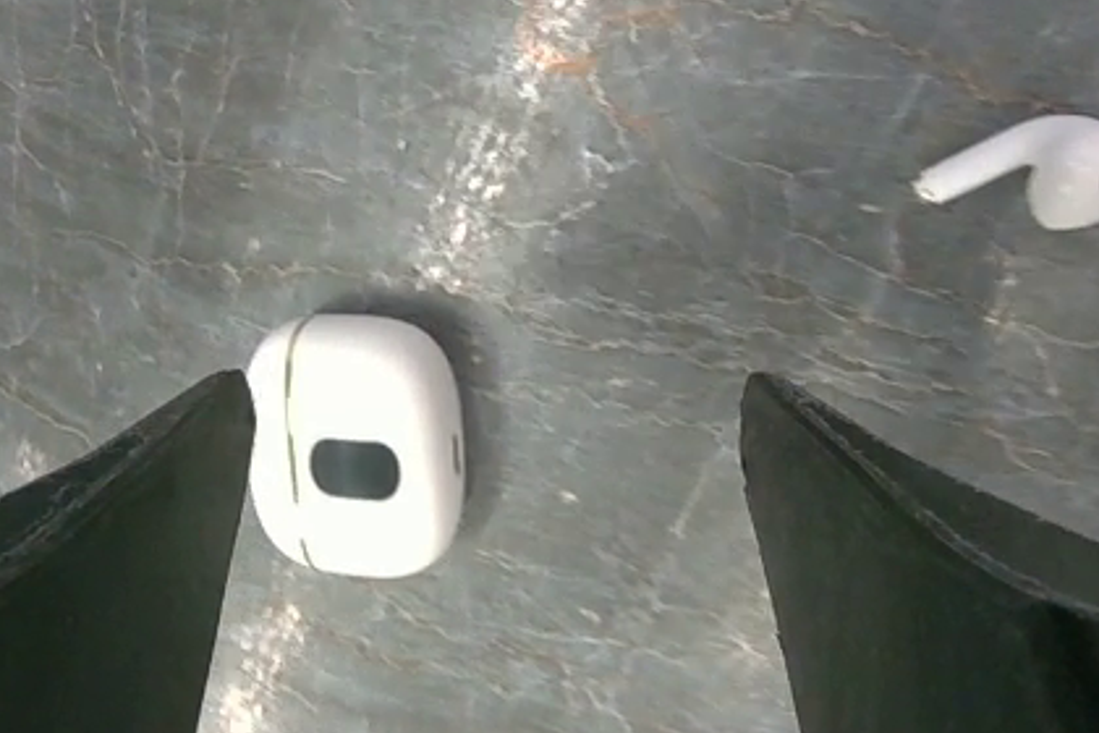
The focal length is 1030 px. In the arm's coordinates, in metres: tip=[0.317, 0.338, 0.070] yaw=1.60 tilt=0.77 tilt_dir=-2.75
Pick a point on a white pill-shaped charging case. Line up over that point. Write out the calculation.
White pill-shaped charging case: at (359, 472)
Spot straight below the gripper: (588, 317)
Offset right in the image ≈ -0.040 m
Offset up in the image ≈ -0.028 m
Image right, in the arm's axes = (cos(yaw), sin(yaw)) = (cos(1.60), sin(1.60)) = (-0.029, 1.000)
Image up, in the arm's axes = (-sin(yaw), cos(yaw)) = (-1.000, -0.029)
Move = offset right · image right + offset up · image up = -0.040 · (-0.029, 1.000) + (-0.028) · (-1.000, -0.029) = (0.029, -0.039) m
Goal = tip + move = (0.317, 0.338) + (0.029, -0.039) = (0.346, 0.299) m
Length of the move = √(0.029² + (-0.039)²) = 0.049 m
Lined up already (within 0.02 m)? 0.049 ≥ 0.02, so no
